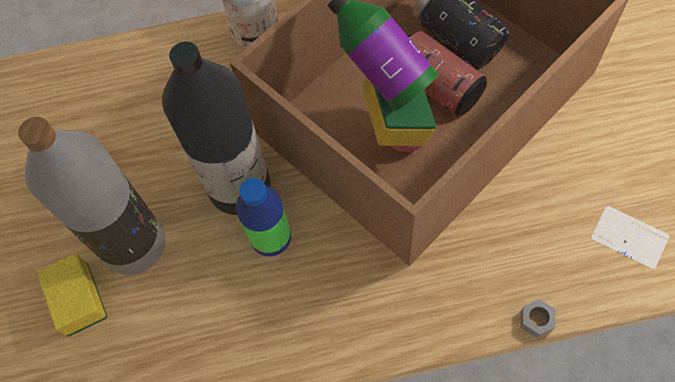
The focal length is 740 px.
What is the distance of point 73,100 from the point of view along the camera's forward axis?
1089 millimetres

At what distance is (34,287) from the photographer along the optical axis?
0.969 m

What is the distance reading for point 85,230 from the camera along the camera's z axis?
32.44 inches

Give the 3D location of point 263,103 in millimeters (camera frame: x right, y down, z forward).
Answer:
(-92, -108, 914)

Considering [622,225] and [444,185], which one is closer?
[444,185]

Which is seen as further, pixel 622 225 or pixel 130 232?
pixel 622 225

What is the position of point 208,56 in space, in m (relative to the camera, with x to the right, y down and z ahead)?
(-0.194, -0.202, 1.108)

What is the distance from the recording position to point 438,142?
102.2cm

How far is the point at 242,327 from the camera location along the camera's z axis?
93.2 cm

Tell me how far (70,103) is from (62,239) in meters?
0.217

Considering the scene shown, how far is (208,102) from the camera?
0.768 metres

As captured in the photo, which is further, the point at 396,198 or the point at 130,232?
the point at 130,232

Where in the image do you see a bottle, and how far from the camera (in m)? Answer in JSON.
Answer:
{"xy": [382, 51], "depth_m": 0.847}

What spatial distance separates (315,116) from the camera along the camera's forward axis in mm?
1051

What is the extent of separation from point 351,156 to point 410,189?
0.186 metres

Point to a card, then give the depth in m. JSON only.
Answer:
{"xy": [630, 237], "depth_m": 0.952}

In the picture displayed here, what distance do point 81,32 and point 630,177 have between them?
5.584 feet

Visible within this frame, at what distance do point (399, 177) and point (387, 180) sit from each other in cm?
1.7

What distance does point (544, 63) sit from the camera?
106.7 cm
